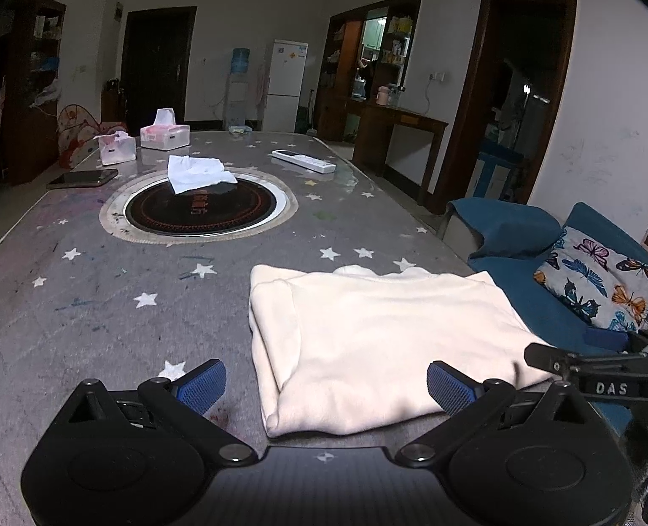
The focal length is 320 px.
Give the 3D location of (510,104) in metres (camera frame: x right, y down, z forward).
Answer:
(2.122, -1.872, 2.801)

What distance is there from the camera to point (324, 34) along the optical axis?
12.764 feet

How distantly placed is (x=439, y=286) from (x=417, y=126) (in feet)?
7.362

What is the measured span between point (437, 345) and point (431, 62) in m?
2.854

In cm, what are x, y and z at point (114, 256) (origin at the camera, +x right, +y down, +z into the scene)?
(-23.6, -1.2, 29.6)

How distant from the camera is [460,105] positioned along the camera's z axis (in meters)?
2.053

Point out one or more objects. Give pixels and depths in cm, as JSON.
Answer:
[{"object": "cream sweater", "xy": [380, 340], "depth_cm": 22.6}]

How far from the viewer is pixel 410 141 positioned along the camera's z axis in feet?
8.779

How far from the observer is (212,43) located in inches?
138.01

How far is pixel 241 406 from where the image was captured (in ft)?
0.604

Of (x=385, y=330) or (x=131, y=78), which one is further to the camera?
(x=131, y=78)

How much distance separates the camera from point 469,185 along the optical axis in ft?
8.850

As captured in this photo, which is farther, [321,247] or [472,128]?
[472,128]

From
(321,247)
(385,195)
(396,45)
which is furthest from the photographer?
(396,45)

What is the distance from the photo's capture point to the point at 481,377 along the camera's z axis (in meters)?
0.201

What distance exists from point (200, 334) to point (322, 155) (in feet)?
2.143

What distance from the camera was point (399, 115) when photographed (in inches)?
81.36

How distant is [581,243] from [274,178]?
141.6cm
